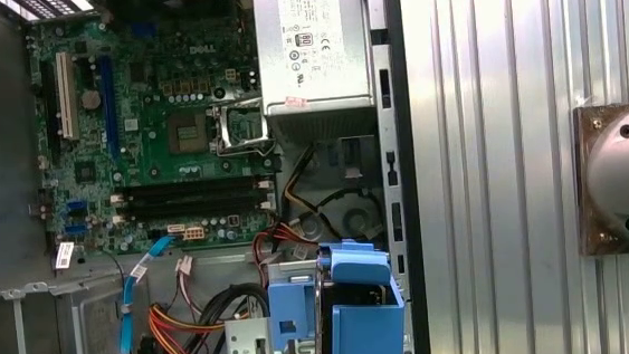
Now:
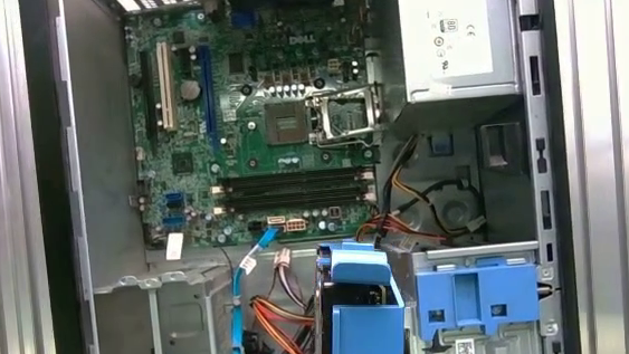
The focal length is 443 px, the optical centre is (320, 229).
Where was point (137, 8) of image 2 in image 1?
[36, 18]
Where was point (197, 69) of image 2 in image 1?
[98, 79]
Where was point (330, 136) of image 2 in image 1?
[229, 145]
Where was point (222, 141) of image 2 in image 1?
[123, 150]
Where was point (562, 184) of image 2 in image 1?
[411, 197]
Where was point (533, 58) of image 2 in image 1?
[383, 72]
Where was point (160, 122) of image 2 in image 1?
[60, 131]
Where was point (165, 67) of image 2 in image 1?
[65, 77]
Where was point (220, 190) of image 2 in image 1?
[119, 199]
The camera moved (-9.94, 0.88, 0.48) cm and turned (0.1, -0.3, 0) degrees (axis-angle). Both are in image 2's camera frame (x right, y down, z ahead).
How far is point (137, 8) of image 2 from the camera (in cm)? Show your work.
Same point in image 1: (36, 18)
Lens distortion: small
Corrected for the turn = (36, 18) rotated by (-0.1, 0.3, 0) degrees = (39, 20)
Parallax in x = 39 − 137 = -98 px
Pixels from centre = 39 − 320 = -281 px
Depth = (focal length × move right − pixels from centre × move ahead) ÷ parallax = (443 × (-9.94) − (-281) × 0.48) ÷ (-98) = (-4403.42 − (-134.88)) ÷ (-98) = -4268.54 ÷ (-98) = 43.6 cm
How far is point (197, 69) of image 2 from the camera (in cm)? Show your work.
Same point in image 1: (98, 79)
Lens distortion: small
Corrected for the turn = (98, 79) rotated by (-0.1, 0.3, 0) degrees = (101, 80)
Parallax in x = 101 − 197 = -96 px
Pixels from centre = 101 − 320 = -219 px
Depth = (focal length × move right − pixels from centre × move ahead) ÷ parallax = (443 × (-9.94) − (-219) × 0.48) ÷ (-96) = (-4403.42 − (-105.12)) ÷ (-96) = -4298.3 ÷ (-96) = 44.8 cm
